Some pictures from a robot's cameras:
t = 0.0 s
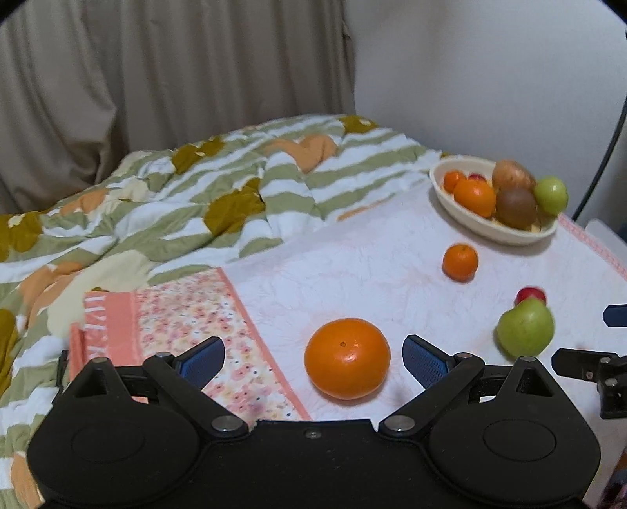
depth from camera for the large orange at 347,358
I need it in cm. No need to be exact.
That's 18 cm.

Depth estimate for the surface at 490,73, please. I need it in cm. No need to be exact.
Close to 66 cm.

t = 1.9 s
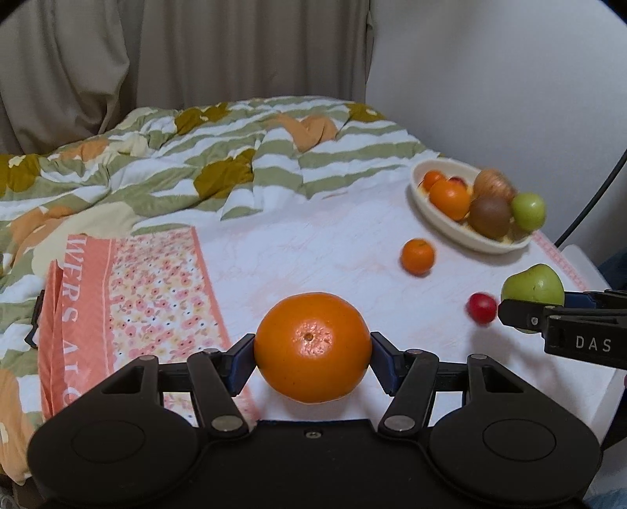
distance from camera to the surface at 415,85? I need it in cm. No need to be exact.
Around 99 cm.

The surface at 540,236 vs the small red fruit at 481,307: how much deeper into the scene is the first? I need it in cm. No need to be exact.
About 11 cm.

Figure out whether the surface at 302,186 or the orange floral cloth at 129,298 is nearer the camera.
Pretty sure it's the orange floral cloth at 129,298.

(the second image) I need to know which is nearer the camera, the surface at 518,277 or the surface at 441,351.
The surface at 518,277 is nearer the lens.

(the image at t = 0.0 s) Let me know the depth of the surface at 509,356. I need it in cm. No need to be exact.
The depth is 21 cm.

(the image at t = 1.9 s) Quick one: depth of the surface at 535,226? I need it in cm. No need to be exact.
Looks like 31 cm.

